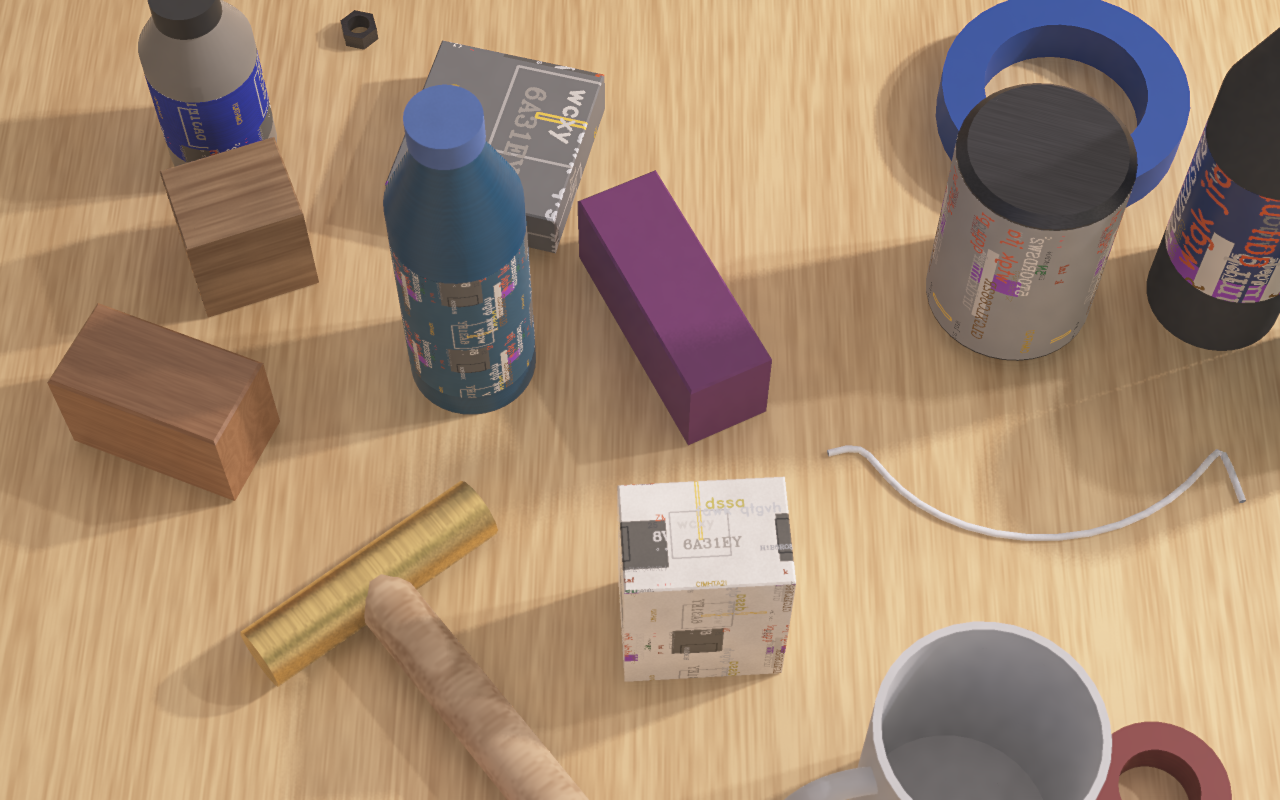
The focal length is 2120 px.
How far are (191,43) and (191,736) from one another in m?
0.295

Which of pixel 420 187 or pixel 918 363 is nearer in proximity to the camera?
pixel 420 187

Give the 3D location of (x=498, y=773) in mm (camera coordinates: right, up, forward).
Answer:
(-55, -145, 823)

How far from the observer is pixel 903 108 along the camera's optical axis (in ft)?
3.315

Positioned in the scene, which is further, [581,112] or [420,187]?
[581,112]

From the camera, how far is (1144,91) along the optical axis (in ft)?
3.254

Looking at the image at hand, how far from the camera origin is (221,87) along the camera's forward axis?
0.927 metres

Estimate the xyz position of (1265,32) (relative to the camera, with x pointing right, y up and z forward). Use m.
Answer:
(0.305, 0.179, 1.035)

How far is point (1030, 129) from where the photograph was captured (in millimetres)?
867

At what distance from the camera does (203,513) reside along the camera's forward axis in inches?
35.48

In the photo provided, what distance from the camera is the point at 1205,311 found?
92.1cm

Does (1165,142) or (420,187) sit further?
(1165,142)

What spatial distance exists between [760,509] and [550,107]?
26.0 centimetres

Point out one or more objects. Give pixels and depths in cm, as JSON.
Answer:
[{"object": "nut", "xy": [357, 22], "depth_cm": 103.0}, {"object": "block", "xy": [165, 401], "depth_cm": 86.9}]

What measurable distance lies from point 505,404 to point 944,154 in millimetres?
244

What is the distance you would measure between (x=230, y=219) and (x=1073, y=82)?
0.406 m

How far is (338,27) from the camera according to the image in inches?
40.69

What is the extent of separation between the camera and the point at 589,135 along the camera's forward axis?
984 mm
